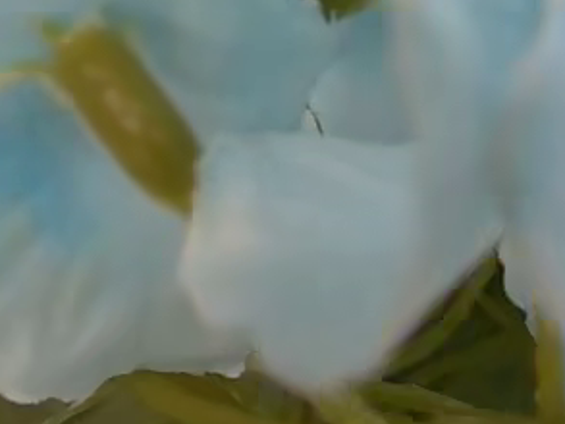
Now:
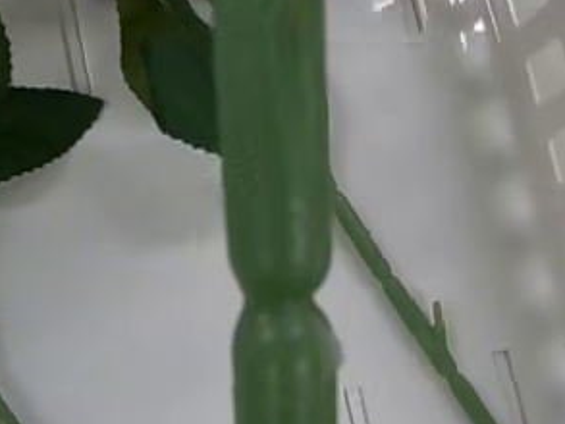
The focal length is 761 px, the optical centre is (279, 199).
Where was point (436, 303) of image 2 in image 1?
out of view
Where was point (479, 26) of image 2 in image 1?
out of view
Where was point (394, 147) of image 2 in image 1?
out of view
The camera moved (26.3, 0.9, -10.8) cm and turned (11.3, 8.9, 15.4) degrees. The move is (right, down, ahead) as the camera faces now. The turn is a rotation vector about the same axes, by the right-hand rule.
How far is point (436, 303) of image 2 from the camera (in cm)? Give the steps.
Same point in image 1: out of view, so can't triangulate
Depth ≈ 22.7 cm
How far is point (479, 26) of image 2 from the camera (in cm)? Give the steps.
Same point in image 1: out of view, so can't triangulate
Depth ≈ 24.1 cm
